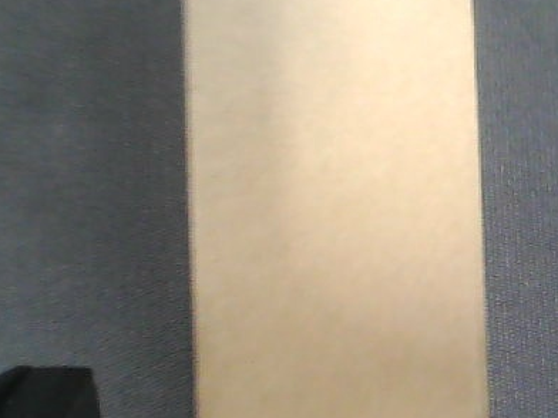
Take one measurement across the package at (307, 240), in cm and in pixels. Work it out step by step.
Actual size ≈ 5.1 cm
Opposite edges: (191, 243), (481, 237)
Apparent size = √((481 − 191)² + (243 − 237)²) = 290 px
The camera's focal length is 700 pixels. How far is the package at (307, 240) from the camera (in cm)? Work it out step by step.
Distance = focal length × actual size / apparent size = 700 × 5.1 / 290 = 12.3 cm
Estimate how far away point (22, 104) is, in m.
0.269
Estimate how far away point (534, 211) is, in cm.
27.9
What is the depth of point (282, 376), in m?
0.117
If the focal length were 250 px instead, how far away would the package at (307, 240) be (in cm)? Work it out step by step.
Distance = focal length × actual size / apparent size = 250 × 5.1 / 290 = 4.4 cm
